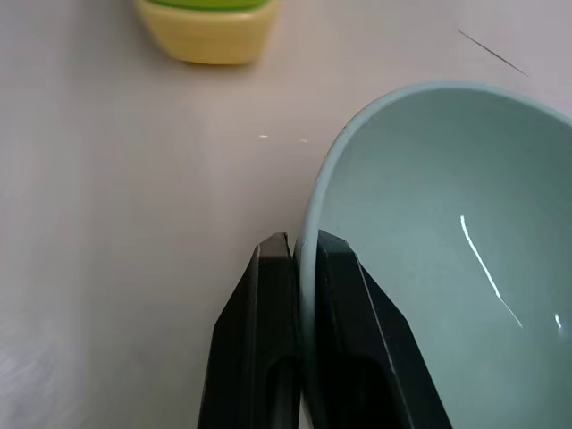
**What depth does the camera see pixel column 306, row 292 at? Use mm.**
70 mm

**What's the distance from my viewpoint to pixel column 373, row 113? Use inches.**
3.3 in

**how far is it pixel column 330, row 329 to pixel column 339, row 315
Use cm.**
0.3 cm

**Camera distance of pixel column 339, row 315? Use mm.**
61 mm

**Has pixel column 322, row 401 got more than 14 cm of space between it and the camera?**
No

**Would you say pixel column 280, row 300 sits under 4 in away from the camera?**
Yes

